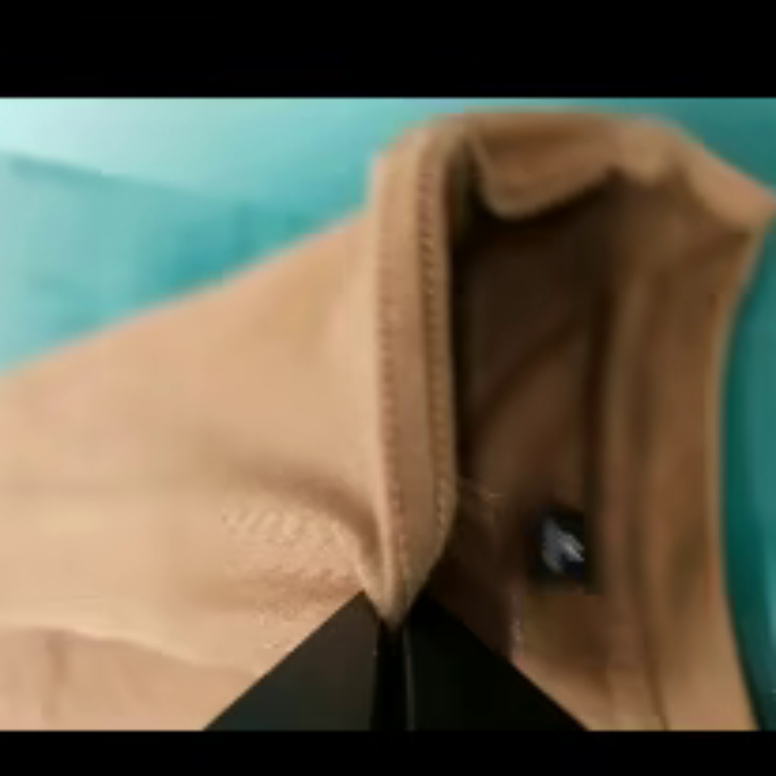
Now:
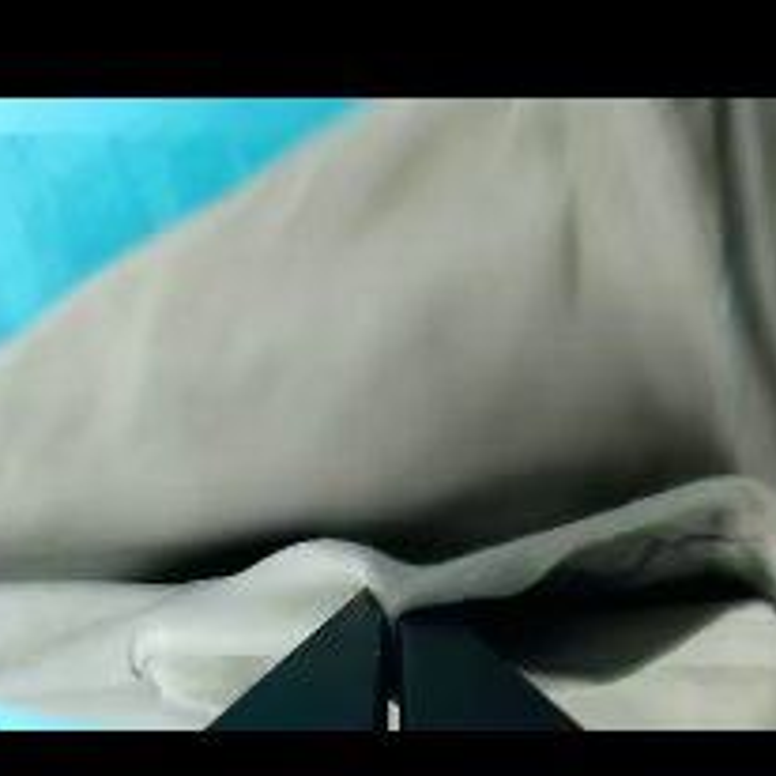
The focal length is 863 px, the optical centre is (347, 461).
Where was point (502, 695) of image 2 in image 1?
on the gripper
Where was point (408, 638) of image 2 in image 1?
on the gripper
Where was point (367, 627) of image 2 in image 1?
on the gripper
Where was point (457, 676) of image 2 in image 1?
on the gripper
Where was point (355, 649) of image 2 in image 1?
on the gripper
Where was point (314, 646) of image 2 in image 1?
on the gripper
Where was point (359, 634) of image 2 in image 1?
on the gripper
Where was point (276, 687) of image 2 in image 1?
on the gripper
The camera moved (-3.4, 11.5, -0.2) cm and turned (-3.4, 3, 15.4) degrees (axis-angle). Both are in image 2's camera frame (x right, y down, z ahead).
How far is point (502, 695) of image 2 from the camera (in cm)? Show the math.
In image 1: it moves with the camera, so can't triangulate
Depth ~ 13.5 cm
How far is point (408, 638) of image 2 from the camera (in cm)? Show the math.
In image 1: it moves with the camera, so can't triangulate
Depth ~ 16.1 cm
